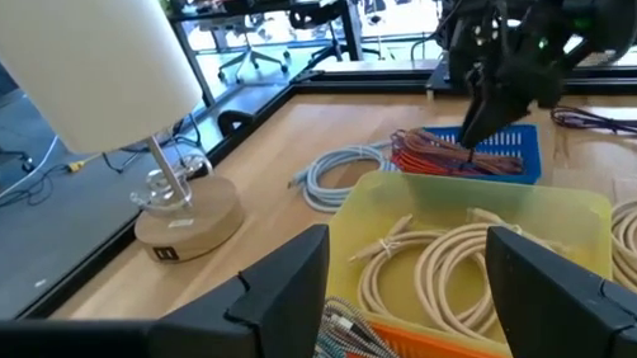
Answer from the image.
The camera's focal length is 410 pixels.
Would a gripper entering from the right border of the photo reach the white lamp sooner than one entering from the left border?
Answer: no
If a spotlight crossed the photo starting at the right edge, would it light the white lamp before or after lighting the centre?
Answer: after
